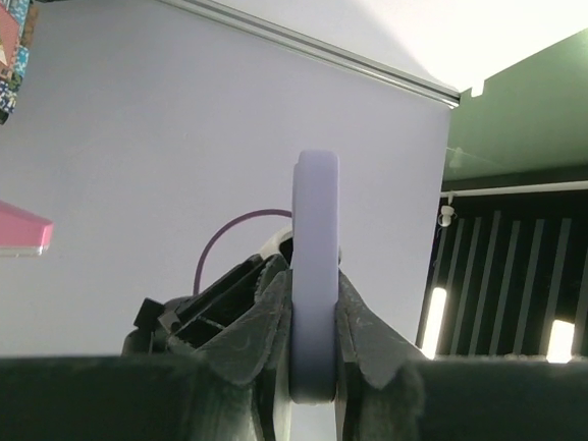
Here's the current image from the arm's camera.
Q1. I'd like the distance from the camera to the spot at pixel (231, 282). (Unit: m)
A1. 0.324

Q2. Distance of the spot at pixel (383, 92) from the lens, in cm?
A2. 101.1

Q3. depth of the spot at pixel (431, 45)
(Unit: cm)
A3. 87.1

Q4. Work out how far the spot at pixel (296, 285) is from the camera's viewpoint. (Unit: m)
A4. 0.111

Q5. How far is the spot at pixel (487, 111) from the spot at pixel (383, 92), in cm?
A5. 107.3

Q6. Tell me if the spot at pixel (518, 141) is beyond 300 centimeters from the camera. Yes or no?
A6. No

